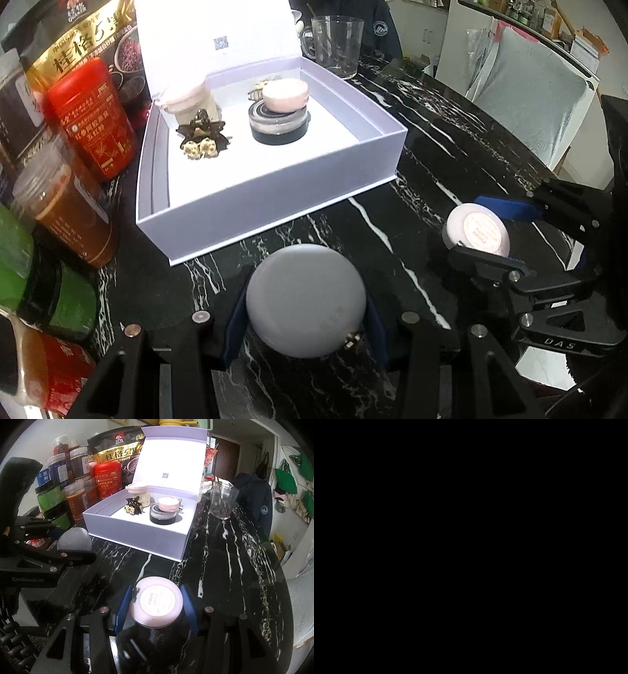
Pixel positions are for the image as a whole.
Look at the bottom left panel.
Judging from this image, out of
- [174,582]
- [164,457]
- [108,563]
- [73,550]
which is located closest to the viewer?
[73,550]

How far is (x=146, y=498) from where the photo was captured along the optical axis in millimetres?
329

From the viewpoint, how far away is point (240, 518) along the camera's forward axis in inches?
14.34

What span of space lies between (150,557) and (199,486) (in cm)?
26.5

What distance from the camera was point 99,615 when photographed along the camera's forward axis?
2.73 inches

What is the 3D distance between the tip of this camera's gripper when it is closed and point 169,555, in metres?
0.090

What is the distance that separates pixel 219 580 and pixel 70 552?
0.720 ft

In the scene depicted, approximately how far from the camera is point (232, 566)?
203 mm

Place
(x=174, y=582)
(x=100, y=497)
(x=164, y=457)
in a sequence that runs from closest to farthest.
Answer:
1. (x=174, y=582)
2. (x=164, y=457)
3. (x=100, y=497)

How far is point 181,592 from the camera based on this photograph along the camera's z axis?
4.57 inches

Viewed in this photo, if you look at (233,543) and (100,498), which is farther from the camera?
(100,498)

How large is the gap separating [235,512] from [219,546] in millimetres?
289

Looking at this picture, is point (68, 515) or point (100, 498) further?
point (100, 498)

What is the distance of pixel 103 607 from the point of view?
78mm

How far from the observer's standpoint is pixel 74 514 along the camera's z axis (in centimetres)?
27.0

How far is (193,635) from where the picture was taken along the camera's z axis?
4.85 inches

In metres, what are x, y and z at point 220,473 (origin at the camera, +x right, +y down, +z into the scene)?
(2.061, -2.602, 2.796)

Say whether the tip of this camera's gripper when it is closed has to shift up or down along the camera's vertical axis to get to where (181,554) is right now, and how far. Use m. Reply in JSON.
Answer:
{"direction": "up", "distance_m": 0.037}

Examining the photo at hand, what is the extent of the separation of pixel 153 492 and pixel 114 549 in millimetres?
244

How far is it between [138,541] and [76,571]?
0.426ft

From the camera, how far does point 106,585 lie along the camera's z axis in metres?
0.171

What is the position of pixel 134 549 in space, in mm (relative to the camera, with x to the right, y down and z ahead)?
(-41, -10, 227)

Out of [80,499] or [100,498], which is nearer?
[80,499]

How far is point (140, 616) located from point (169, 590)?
0.126 feet

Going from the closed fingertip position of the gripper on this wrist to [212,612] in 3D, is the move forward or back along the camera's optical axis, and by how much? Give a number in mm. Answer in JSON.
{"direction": "back", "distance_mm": 58}

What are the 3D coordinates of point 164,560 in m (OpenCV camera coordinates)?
(0.015, 0.011, 0.209)

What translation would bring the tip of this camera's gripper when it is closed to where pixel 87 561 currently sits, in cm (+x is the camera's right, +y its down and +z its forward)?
(-9.0, -2.7, 0.9)
